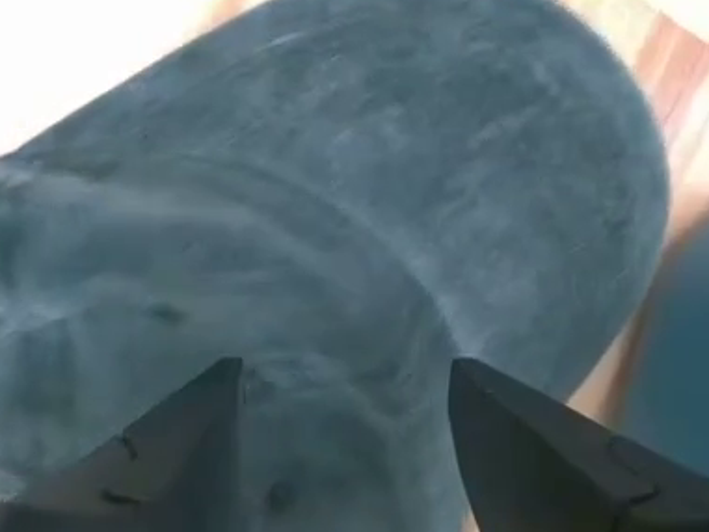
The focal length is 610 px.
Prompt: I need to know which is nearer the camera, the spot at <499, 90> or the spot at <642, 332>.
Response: spot at <499, 90>

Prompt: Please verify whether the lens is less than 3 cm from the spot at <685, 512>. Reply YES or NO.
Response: NO

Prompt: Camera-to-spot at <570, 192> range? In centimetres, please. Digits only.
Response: 15.3

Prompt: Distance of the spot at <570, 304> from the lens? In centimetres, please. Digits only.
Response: 16.1

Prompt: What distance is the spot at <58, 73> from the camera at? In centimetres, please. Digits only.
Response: 14.7

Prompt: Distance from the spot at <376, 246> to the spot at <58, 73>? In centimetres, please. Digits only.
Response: 9.2

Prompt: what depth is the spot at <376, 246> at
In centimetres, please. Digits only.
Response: 13.4

